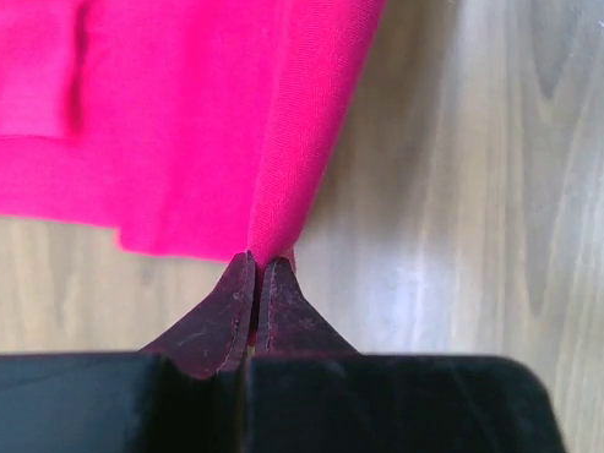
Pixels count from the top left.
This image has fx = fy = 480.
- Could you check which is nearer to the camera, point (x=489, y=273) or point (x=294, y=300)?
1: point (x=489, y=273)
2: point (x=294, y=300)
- 2: point (x=294, y=300)
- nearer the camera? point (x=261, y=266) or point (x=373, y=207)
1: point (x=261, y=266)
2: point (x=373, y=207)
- 1: point (x=261, y=266)
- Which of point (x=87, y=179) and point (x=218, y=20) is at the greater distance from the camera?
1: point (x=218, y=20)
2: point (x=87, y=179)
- 2: point (x=87, y=179)
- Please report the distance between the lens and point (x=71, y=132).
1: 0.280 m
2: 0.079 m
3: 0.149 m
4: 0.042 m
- 1: 0.280 m
